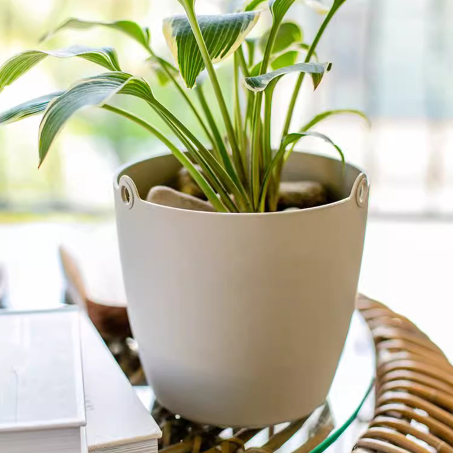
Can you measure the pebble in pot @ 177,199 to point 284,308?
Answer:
~121 mm.
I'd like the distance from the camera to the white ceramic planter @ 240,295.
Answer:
~697 mm.
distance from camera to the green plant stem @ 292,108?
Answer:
~771 mm.
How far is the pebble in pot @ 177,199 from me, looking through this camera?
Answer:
~761 mm.
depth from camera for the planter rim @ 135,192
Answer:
~706 mm.
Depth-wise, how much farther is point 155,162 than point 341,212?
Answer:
~111 mm.
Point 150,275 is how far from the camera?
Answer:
~715 mm.
